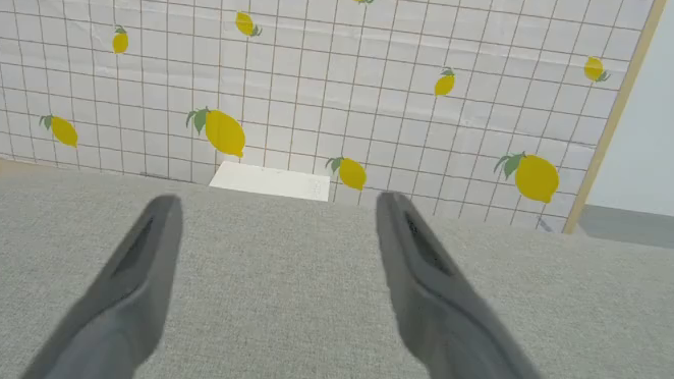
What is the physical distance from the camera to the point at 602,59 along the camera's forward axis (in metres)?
0.888

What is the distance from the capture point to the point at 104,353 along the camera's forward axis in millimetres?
71

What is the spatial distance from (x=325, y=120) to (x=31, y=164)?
2.124ft

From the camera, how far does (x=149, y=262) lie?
0.282 ft

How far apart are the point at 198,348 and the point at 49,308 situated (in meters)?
0.099

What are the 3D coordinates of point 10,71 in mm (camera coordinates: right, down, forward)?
(-651, -237, 898)

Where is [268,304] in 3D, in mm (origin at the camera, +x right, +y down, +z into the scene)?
(-45, 73, 319)

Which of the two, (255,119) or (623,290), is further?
(255,119)

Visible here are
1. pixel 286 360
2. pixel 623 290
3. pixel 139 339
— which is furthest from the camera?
pixel 623 290

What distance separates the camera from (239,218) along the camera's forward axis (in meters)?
0.410

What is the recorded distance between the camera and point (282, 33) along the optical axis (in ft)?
2.838

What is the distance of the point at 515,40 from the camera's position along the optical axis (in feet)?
2.862

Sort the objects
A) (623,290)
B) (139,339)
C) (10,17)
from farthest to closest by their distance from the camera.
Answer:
(10,17) > (623,290) > (139,339)

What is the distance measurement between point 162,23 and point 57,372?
0.901 metres

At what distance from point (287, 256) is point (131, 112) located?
28.00 inches

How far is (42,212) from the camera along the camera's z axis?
0.380 meters

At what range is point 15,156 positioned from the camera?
987 mm

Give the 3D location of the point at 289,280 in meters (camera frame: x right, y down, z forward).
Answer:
(-0.033, 0.062, 0.343)

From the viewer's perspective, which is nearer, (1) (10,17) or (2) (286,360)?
(2) (286,360)

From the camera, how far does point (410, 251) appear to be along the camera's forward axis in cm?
9.5

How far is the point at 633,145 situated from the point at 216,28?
916 millimetres

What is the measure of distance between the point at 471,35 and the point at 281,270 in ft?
2.170

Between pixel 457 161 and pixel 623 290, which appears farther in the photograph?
pixel 457 161
